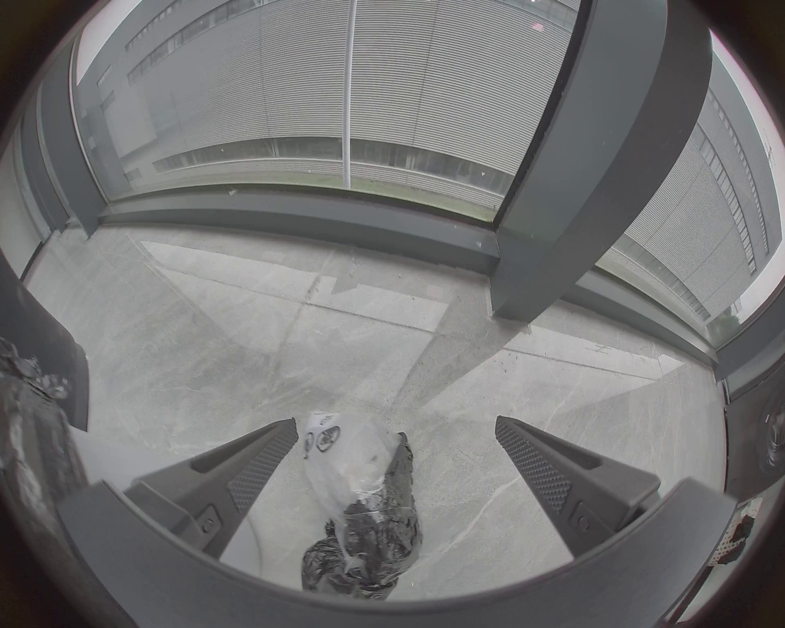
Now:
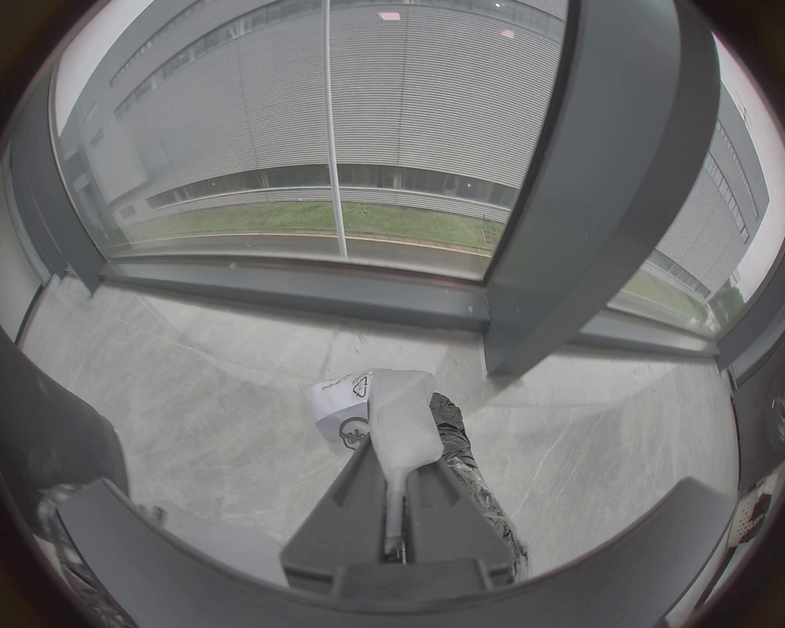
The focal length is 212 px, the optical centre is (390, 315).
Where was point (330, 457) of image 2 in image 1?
[302, 382]
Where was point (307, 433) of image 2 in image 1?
[280, 354]
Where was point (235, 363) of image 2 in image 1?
[218, 281]
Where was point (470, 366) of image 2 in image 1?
[475, 305]
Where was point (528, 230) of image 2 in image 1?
[541, 159]
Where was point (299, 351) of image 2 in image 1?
[287, 271]
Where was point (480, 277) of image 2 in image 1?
[490, 220]
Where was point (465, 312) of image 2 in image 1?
[473, 246]
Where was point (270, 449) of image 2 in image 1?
[236, 369]
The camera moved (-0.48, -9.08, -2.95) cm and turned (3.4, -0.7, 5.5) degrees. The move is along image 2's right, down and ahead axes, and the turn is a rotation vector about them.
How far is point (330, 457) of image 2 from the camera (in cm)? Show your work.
In image 1: (302, 382)
Lens distortion: too large to triangulate
Depth by eye ≈ 23.9 cm
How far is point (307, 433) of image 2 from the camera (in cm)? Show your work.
In image 1: (280, 354)
Lens distortion: too large to triangulate
Depth by eye ≈ 25.4 cm
